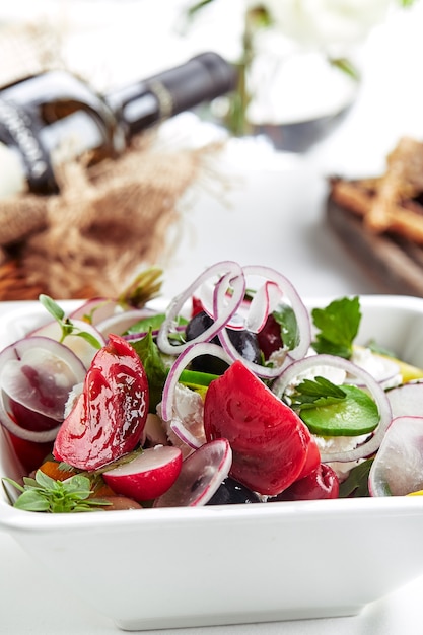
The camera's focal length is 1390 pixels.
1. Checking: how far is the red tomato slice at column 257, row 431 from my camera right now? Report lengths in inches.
18.3 in
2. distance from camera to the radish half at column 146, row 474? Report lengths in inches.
17.9 in
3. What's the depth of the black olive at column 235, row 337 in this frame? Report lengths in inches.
19.6 in
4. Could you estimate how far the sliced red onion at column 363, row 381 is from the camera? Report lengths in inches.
20.2 in
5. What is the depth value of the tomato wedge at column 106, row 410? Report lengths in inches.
18.5 in
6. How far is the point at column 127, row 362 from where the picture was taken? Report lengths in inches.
18.8 in
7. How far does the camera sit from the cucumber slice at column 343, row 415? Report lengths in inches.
19.4 in
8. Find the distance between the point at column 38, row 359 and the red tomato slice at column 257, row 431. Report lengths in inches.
3.7 in
